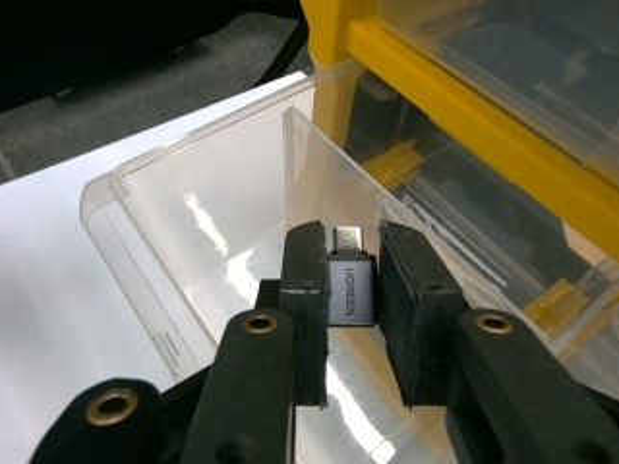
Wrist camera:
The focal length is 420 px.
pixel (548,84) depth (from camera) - 11.0cm
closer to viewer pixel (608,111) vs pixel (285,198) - Pixel (608,111)
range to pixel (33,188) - 36.6cm
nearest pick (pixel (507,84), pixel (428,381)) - Pixel (428,381)
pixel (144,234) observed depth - 11.5cm
